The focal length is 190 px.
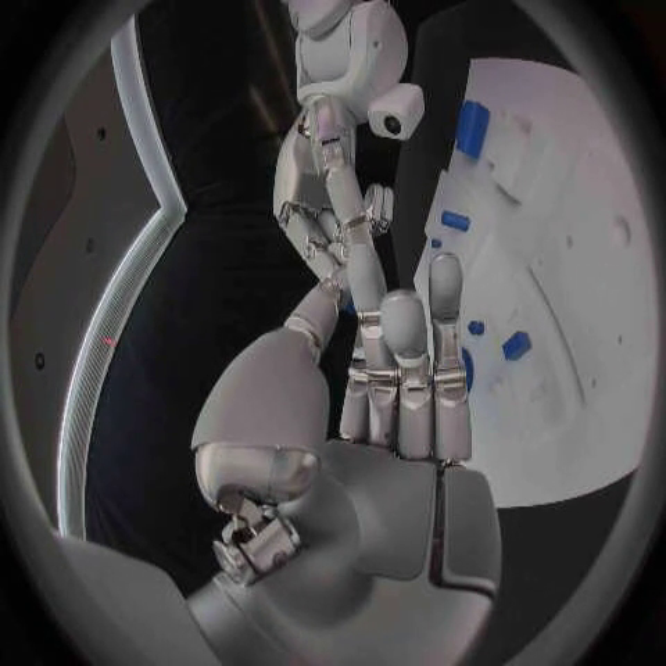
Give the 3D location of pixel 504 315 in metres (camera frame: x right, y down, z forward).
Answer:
(0.184, -0.015, 0.157)

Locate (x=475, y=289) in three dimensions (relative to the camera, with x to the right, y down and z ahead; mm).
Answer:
(189, -48, 212)

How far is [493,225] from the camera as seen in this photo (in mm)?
168

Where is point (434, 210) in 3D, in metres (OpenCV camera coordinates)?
(0.195, -0.192, 0.310)

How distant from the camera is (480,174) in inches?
6.99

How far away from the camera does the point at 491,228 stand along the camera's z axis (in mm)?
171

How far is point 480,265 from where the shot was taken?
19.8 cm

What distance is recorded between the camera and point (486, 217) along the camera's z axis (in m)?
0.179

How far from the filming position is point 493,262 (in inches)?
6.85

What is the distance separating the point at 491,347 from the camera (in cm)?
17.6

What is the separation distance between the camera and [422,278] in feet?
1.268

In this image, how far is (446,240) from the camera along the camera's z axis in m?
0.278
